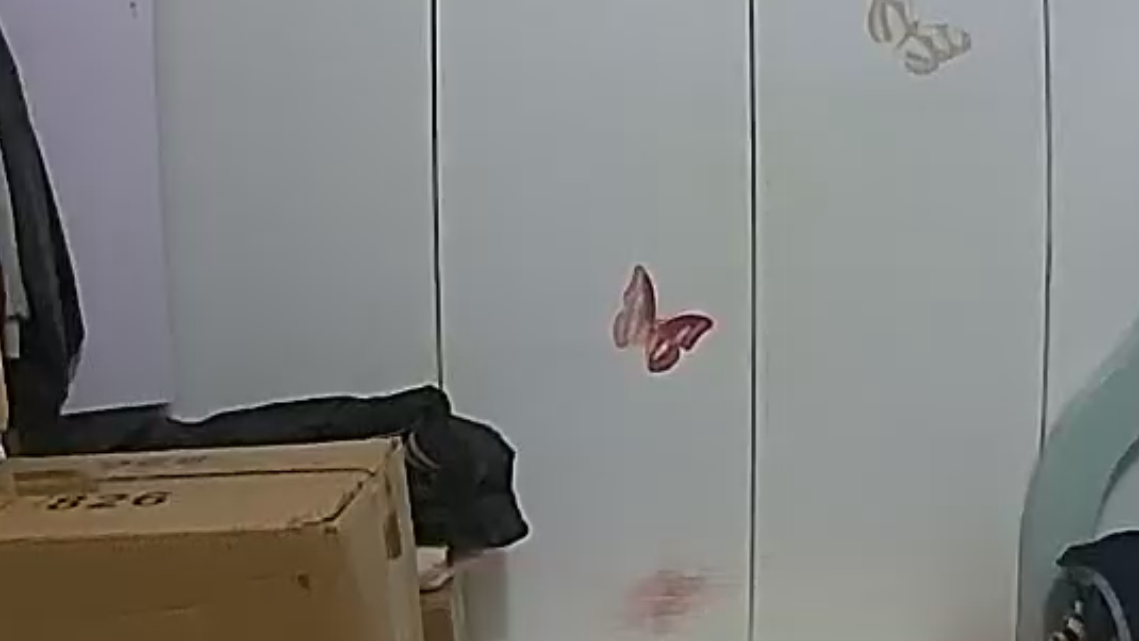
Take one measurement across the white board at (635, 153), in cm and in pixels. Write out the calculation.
Actual size ≈ 39.5 cm
Edges: (438, 157), (748, 151)
Size in pixels = √((748 - 438)² + (157 - 151)²) = 310 px
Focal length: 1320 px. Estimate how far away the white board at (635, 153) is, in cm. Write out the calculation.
Depth = focal length × actual size / size in pixels = 1320 × 39.5 / 310 = 168.2 cm
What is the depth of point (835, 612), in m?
1.772
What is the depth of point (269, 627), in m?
0.956
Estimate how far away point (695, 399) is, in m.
1.705
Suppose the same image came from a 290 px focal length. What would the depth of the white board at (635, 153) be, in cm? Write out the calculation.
Depth = focal length × actual size / size in pixels = 290 × 39.5 / 310 = 37.0 cm
